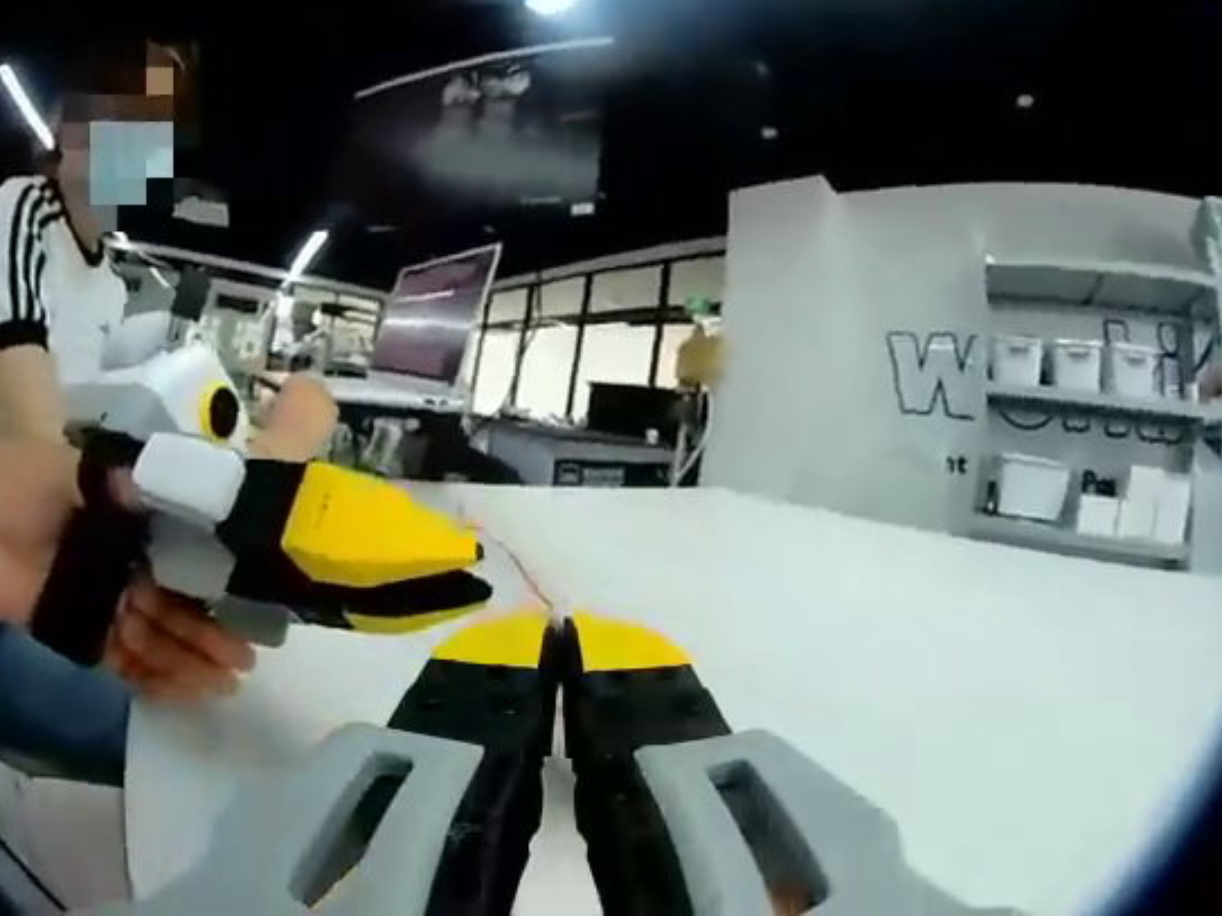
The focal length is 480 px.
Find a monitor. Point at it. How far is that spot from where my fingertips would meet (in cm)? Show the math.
Where the fingertips would meet: at (587, 589), depth ≈ 12.8 cm
Monitor: at (437, 298), depth ≈ 79.5 cm
Ahead = object depth - fingertip depth = 79.5 - 12.8 = 66.7 cm
Right of the fingertips ≈ -20.0 cm
Down from the fingertips ≈ -22.3 cm
Total distance = √(ahead² + right² + down²) = √(66.7² + (-20.0)² + (-22.3)²) = 73.1 cm
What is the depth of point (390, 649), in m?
0.226
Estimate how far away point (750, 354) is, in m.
2.722
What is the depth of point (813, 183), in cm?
246.9
